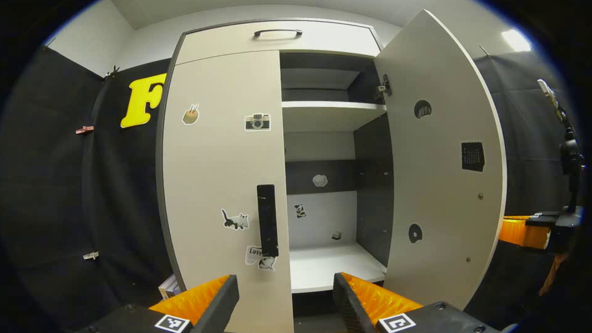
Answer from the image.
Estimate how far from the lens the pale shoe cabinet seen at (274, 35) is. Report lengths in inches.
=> The depth is 15.7in.
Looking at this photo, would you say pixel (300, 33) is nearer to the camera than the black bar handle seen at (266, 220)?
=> no
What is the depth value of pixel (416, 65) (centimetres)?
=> That's 26.8cm.
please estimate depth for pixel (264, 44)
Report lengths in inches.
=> Around 15.5in.
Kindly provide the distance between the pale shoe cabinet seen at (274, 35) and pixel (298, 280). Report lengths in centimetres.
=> Approximately 70.9cm.
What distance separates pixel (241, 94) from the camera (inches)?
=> About 14.7in from the camera.
